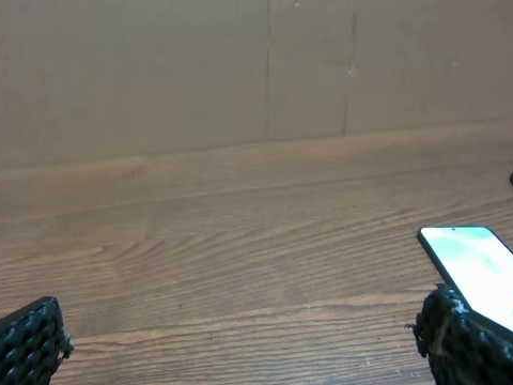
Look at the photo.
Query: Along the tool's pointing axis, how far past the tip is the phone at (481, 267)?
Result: 19 centimeters
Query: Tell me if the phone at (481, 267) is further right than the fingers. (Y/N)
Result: Y
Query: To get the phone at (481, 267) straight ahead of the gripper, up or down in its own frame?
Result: down
